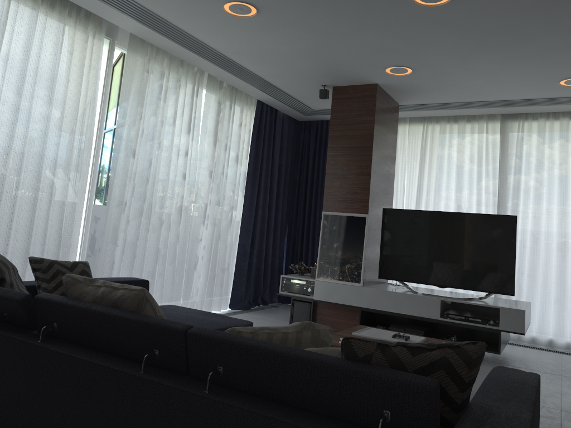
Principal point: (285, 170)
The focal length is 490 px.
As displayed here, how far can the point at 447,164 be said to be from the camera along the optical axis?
6.07m

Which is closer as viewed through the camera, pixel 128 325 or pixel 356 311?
pixel 128 325

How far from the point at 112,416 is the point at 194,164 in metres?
3.62

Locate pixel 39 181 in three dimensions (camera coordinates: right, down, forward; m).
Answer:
(-1.81, 0.09, 3.64)

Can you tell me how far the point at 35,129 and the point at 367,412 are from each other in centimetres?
328

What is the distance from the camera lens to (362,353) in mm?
1392

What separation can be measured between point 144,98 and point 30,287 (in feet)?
6.65

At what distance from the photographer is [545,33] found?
357 centimetres

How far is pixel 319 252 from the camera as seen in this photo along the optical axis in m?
5.03

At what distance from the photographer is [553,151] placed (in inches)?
217

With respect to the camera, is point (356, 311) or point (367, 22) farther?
point (356, 311)

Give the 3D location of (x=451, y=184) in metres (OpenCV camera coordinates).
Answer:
(2.03, 0.17, 6.02)

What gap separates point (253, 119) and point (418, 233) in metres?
2.52

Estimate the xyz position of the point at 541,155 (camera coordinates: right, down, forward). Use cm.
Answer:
(286, -16, 551)

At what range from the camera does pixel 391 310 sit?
4565 mm

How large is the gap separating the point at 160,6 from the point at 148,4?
0.09 metres

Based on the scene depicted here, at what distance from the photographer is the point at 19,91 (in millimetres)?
3496

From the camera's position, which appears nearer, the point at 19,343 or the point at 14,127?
the point at 19,343

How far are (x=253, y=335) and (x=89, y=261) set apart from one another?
3096mm

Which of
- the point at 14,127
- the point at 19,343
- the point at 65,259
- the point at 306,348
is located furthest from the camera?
the point at 65,259

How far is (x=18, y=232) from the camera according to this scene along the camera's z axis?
358cm

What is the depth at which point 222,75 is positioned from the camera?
5259mm

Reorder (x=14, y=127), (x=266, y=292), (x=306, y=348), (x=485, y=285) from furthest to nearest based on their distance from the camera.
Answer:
1. (x=266, y=292)
2. (x=485, y=285)
3. (x=14, y=127)
4. (x=306, y=348)
